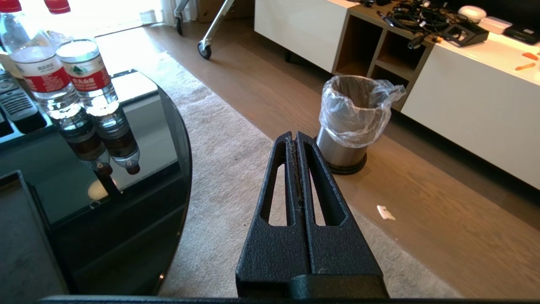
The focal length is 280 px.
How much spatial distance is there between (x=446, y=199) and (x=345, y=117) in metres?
0.526

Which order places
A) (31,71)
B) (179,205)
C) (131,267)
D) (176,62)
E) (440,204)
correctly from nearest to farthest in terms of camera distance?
1. (131,267)
2. (179,205)
3. (31,71)
4. (440,204)
5. (176,62)

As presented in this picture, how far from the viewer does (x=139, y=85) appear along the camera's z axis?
0.601m

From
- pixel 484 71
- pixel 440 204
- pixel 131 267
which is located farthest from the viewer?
pixel 440 204

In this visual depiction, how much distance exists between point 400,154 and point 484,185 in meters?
0.324

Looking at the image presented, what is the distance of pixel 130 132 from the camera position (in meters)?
0.497

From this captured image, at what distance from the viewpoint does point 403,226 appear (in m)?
0.935

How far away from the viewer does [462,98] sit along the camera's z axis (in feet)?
3.151

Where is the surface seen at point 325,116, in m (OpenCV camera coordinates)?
(0.194, -0.140, 0.938)

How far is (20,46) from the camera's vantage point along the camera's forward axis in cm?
42.4

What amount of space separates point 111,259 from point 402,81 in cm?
127.7

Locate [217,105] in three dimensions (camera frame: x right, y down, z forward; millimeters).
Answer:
(-241, -247, 1312)

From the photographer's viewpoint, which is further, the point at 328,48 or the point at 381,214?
the point at 328,48

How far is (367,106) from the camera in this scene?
3.201ft

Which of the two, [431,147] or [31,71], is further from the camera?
[431,147]

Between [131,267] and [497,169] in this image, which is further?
[497,169]

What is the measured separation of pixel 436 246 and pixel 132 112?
37.69 inches

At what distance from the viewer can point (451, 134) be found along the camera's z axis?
105.5 centimetres

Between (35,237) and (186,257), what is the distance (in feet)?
1.658

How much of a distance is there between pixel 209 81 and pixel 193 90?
11.1 cm

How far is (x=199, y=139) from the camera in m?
1.155

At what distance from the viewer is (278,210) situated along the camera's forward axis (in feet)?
3.106

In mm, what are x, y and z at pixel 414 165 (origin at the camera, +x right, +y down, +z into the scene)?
(599, 31, 1123)
